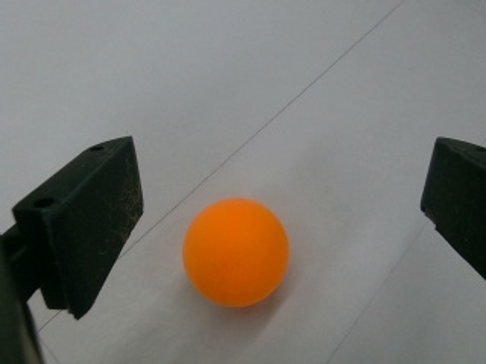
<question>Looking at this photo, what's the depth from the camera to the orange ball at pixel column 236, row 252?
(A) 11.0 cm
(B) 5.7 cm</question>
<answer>A</answer>
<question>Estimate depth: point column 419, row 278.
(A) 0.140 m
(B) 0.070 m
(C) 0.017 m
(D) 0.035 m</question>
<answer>A</answer>
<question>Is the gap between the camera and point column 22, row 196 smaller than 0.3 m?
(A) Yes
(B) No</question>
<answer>A</answer>
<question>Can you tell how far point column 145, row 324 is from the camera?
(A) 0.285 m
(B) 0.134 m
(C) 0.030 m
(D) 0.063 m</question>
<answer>B</answer>
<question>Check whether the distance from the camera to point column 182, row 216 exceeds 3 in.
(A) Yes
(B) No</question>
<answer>A</answer>
